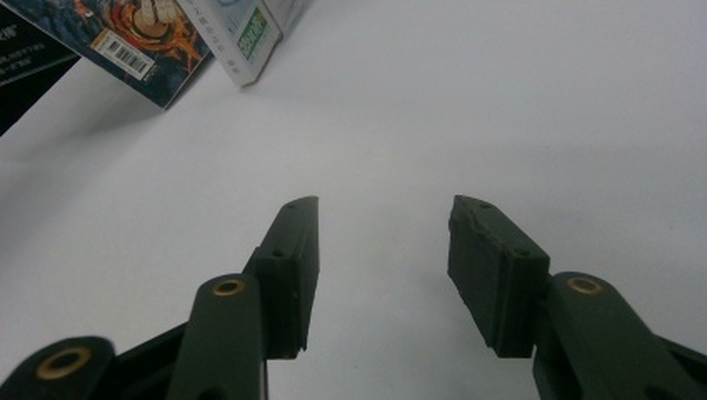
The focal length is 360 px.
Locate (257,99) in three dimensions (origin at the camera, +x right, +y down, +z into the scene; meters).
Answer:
(-0.068, -0.072, 0.257)

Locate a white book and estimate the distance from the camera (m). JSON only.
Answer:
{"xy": [250, 39], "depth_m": 0.263}

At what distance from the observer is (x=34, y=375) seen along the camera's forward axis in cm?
4.9

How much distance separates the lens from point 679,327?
101 mm

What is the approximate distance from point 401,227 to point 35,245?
0.908ft

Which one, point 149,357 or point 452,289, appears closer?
point 149,357

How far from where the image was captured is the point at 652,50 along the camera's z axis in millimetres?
154

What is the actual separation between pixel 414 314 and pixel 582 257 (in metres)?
0.06

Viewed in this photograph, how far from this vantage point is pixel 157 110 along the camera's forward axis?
1.025 ft

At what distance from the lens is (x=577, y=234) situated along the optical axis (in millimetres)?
125

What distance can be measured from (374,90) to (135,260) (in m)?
0.17

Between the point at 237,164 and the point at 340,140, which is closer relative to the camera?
the point at 340,140

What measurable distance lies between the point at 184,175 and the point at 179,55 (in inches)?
4.97

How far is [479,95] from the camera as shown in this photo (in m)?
0.18

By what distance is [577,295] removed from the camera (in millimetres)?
65

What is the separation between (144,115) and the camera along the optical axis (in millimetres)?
318

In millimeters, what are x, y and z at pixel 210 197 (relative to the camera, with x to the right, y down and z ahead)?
(-85, -2, 215)

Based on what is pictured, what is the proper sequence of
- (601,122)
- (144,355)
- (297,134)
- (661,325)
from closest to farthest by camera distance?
1. (144,355)
2. (661,325)
3. (601,122)
4. (297,134)
